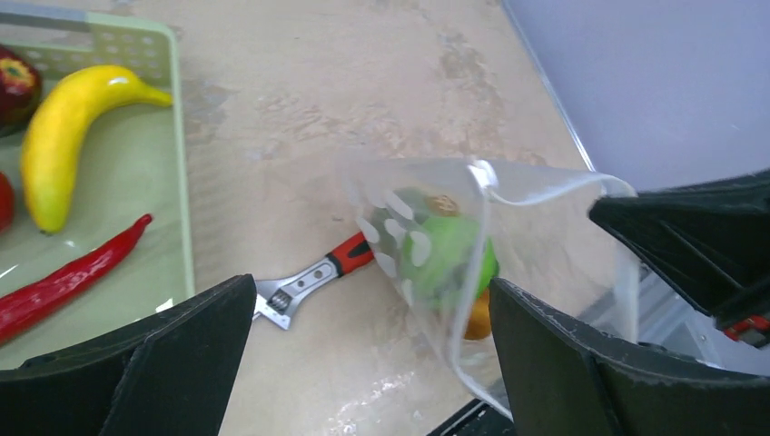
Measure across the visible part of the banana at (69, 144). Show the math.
Real size ≈ 13.3 cm
Edges: (24, 197), (132, 73)
Size in the image = sqrt((132 - 24)^2 + (197 - 73)^2) = 164 px
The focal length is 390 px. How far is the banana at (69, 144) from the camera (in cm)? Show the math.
Depth = focal length * real size / size in the image = 390 * 13.3 / 164 = 31.6 cm
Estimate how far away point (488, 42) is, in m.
0.62
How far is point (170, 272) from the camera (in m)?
0.37
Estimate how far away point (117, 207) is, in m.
0.36
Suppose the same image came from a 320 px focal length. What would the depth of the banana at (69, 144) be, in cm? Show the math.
Depth = focal length * real size / size in the image = 320 * 13.3 / 164 = 26.0 cm
